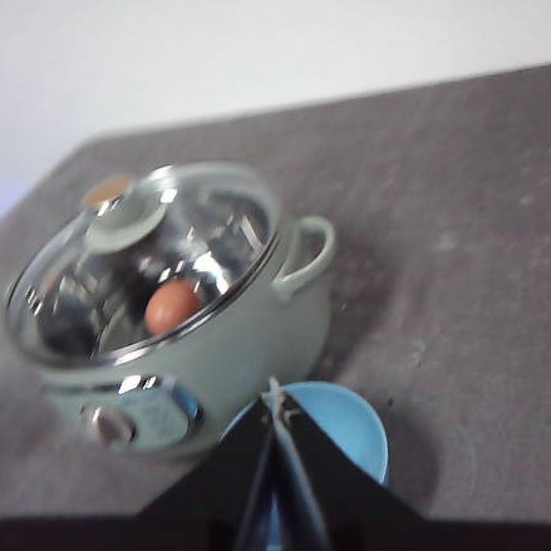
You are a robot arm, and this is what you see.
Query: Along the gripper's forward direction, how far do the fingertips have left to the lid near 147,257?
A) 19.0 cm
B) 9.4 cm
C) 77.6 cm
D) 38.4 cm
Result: D
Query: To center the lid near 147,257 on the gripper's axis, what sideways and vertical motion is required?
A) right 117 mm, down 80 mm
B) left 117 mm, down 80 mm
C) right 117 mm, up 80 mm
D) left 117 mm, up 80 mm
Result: B
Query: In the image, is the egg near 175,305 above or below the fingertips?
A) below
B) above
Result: B
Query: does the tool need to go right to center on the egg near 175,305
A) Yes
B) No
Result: B
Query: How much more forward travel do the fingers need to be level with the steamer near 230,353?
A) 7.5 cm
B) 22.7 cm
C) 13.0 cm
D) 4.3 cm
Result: B
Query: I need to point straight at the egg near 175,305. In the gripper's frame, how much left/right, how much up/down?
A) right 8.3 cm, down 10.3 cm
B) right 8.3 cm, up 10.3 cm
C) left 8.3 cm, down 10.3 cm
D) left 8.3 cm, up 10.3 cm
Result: C
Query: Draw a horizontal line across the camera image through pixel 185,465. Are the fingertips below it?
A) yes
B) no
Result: B
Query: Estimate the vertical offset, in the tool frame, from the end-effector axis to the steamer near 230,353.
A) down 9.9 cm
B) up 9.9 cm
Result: A
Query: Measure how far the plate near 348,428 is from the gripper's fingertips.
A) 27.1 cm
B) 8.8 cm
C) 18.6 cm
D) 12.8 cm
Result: A
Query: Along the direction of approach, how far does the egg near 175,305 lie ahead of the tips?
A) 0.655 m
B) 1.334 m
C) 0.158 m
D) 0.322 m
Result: D
